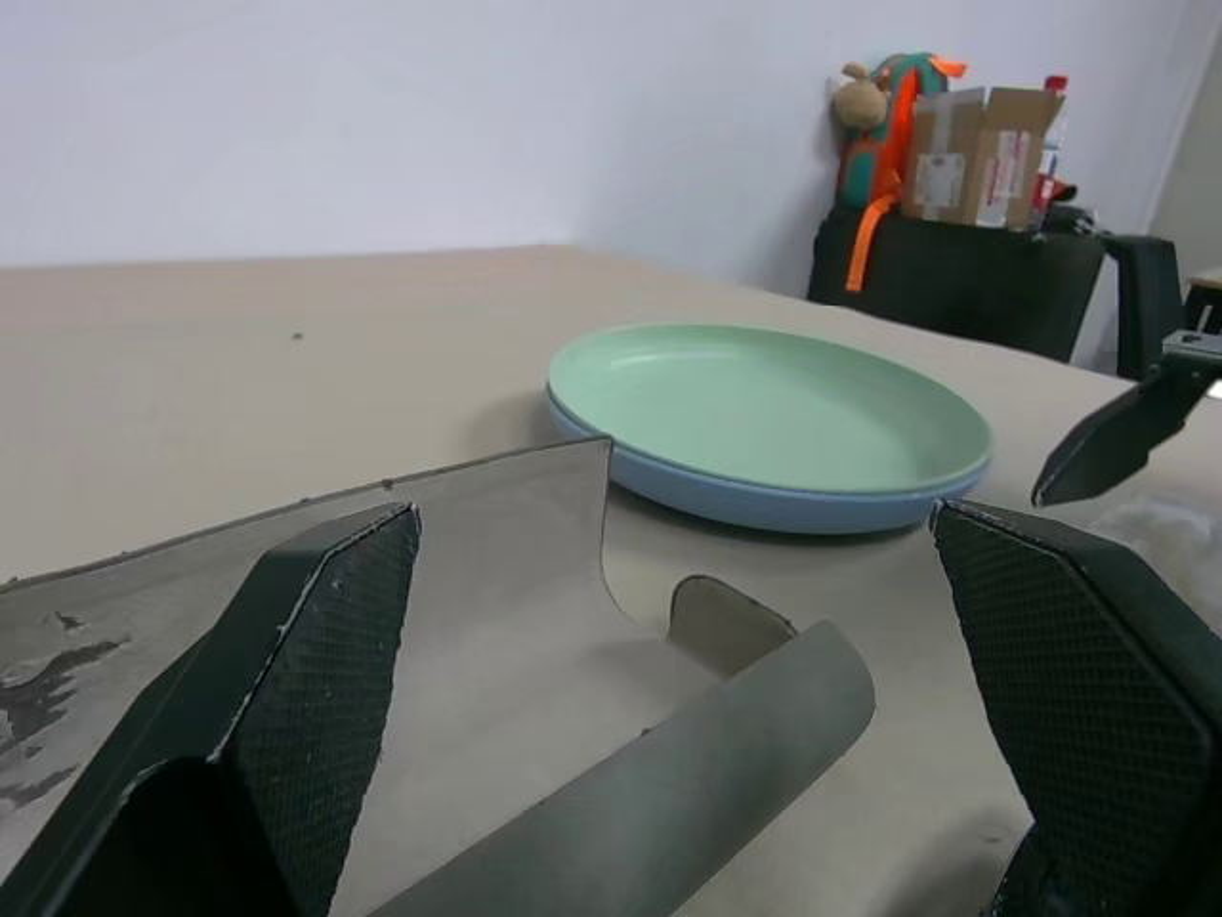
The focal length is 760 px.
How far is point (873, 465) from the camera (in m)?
0.341
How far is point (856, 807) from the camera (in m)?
0.167
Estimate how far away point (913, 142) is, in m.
1.166
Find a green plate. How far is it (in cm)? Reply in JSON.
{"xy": [749, 405], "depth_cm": 39.1}
